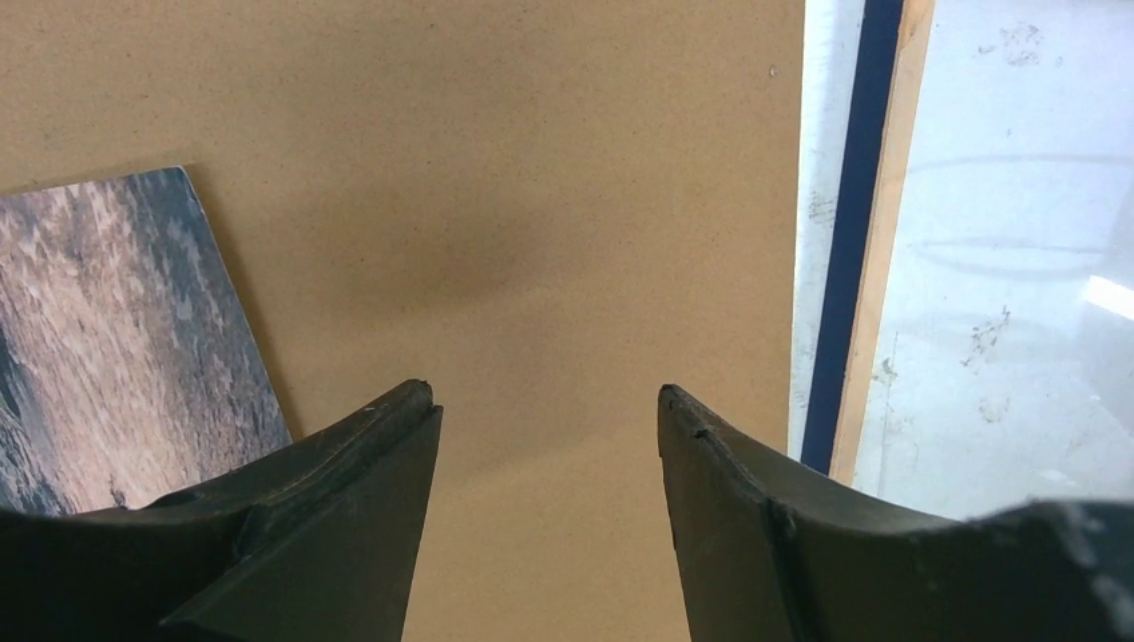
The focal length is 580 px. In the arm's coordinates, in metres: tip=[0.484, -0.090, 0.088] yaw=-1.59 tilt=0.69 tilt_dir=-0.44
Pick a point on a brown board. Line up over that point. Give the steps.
Brown board: at (494, 173)
Spot straight below the gripper: (490, 325)
Offset right in the image ~ 0.002 m
Offset up in the image ~ 0.055 m
Image right, in the arm's axes = (cos(yaw), sin(yaw)) = (cos(-1.59), sin(-1.59)) = (-0.019, -1.000)
Image up, in the arm's axes = (-sin(yaw), cos(yaw)) = (1.000, -0.019)
Move = offset right * image right + offset up * image up = 0.002 * (-0.019, -1.000) + 0.055 * (1.000, -0.019) = (0.055, -0.003) m
Target = tip + move = (0.484, -0.090) + (0.055, -0.003) = (0.539, -0.093) m
Length of the move = sqrt(0.055**2 + (-0.003)**2) = 0.055 m
Lined up before moving (within 0.02 m)? 0.055 >= 0.02, so no
